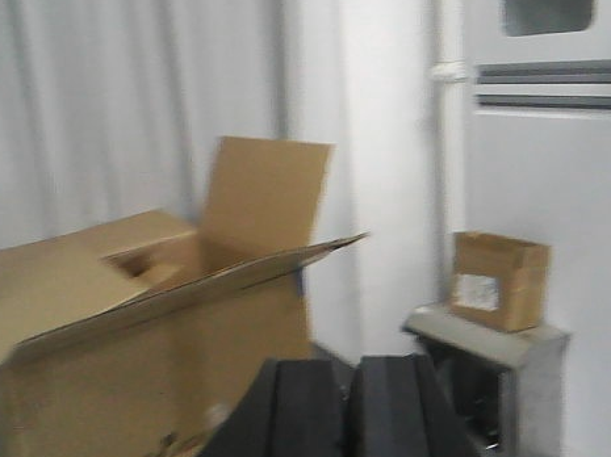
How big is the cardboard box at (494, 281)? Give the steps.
Real size: about 21.2 cm
Edges: (453, 276), (545, 288)
Size in the image = sqrt((545 - 453)^2 + (288 - 276)^2) = 93 px
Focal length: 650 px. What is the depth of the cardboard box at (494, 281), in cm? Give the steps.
Depth = focal length * real size / size in the image = 650 * 21.2 / 93 = 148.2 cm
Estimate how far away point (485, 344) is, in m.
1.462
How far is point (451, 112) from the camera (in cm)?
166.0
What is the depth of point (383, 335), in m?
1.857
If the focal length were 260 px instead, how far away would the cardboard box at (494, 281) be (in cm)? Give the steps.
Depth = focal length * real size / size in the image = 260 * 21.2 / 93 = 59.3 cm
